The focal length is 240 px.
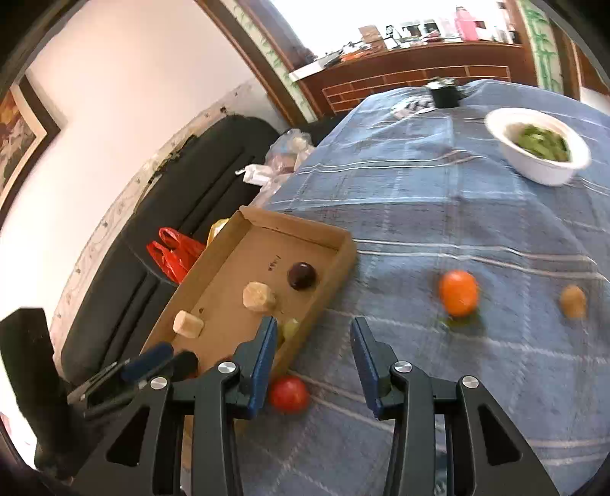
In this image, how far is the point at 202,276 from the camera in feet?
1.07

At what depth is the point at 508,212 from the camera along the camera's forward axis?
0.538ft

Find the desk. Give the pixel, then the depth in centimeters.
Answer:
(439, 214), 22.1 centimeters

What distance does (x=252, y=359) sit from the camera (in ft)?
0.28

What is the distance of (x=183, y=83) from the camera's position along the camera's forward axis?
0.96 m

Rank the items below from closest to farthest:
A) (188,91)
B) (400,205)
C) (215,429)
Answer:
1. (215,429)
2. (400,205)
3. (188,91)

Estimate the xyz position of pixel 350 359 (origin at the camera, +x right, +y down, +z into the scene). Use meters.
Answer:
(0.034, 0.083, 0.186)

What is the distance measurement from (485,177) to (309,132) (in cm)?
110.2

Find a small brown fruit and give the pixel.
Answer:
(573, 301)

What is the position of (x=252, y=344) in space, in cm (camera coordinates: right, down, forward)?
(-2.5, 3.5, 9.4)

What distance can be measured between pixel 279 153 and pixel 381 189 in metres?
0.85

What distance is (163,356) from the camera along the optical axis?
17.3 cm

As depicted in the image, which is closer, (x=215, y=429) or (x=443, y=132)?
(x=215, y=429)

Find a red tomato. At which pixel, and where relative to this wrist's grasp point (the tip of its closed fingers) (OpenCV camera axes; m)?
(289, 394), offset (-0.019, 0.070, 0.039)

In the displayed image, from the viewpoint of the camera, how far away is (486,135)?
0.25 meters

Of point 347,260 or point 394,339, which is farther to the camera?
point 347,260

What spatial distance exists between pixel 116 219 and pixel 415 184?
132.6 centimetres

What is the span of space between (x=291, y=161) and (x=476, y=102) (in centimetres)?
79.8

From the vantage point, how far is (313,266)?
26.0 centimetres

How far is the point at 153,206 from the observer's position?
90.9cm
